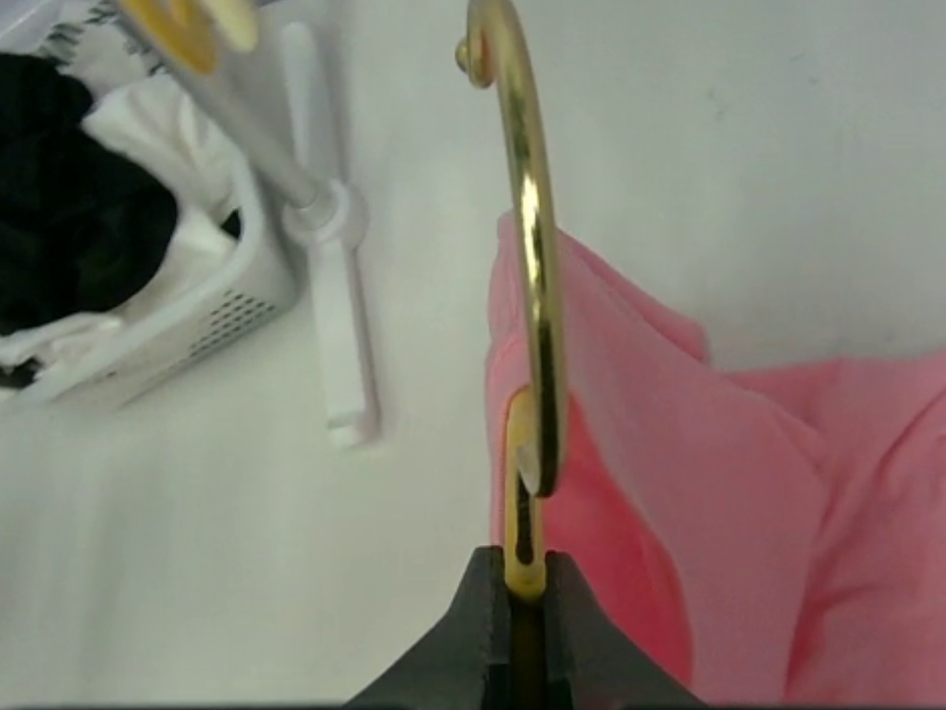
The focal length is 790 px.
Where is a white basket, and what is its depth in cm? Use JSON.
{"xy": [253, 289], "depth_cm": 54.3}
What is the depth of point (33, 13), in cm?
62.6
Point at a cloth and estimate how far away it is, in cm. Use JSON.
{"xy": [796, 552], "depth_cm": 41.4}
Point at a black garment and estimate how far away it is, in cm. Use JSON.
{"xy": [53, 225], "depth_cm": 48.3}
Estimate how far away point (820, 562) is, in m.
0.430
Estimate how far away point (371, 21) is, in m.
0.648
